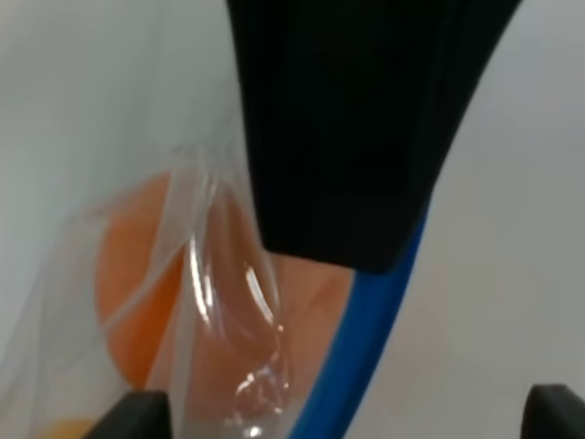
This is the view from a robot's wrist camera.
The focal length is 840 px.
Q1. distance the spot at pixel (156, 80) and the spot at pixel (173, 32)
(in cm) Return JSON.
A1. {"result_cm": 1.9}

Q2. How far does the spot at pixel (541, 379) lie from the point of view of this shot, in cm? Return JSON.
A2. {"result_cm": 21.4}

Q3. Give me the depth of the spot at pixel (550, 31). (in cm) Return JSON.
A3. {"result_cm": 23.8}

Q4. 70 cm: is the spot at pixel (156, 80) farther than that from the camera? Return JSON.
A4. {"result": false}

Q5. depth of the spot at pixel (49, 27)
(in cm) Return JSON.
A5. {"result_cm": 35.8}

Q6. What distance separates the spot at pixel (454, 89) from the camera, in cm? Return JSON.
A6. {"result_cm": 8.5}

